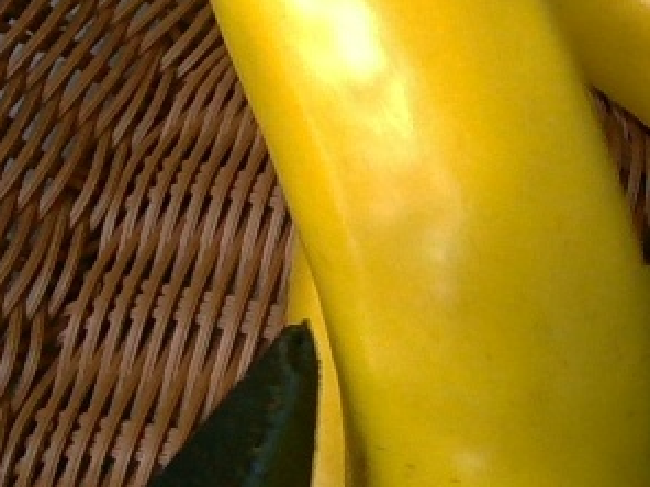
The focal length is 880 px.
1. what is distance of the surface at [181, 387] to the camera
About 20.6 cm
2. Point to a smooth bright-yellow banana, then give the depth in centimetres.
[409, 227], 9.0 cm
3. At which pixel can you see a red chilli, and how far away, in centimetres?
Not found
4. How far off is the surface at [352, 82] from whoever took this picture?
About 9.0 cm
